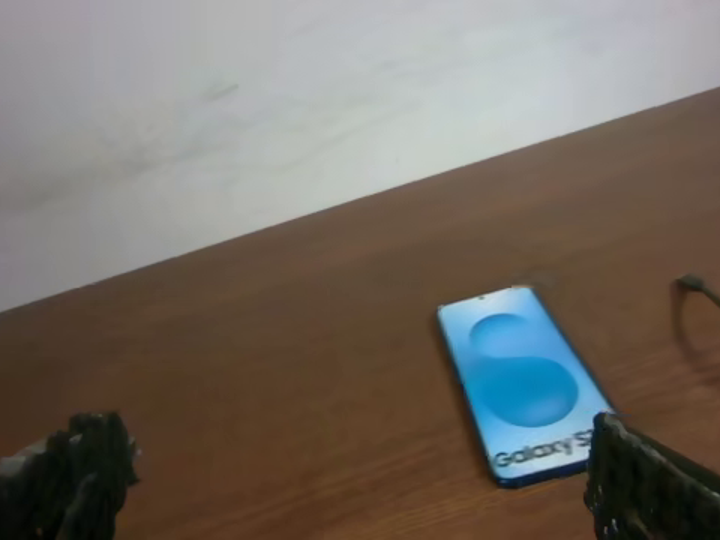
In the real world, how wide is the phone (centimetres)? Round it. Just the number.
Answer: 7
